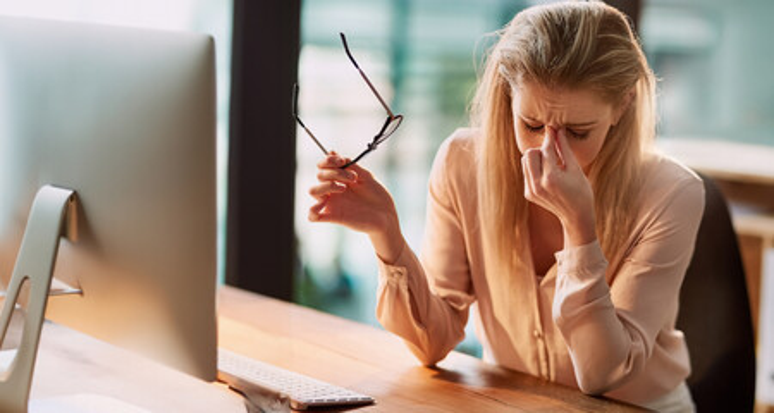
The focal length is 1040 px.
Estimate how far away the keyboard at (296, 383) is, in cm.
148.6
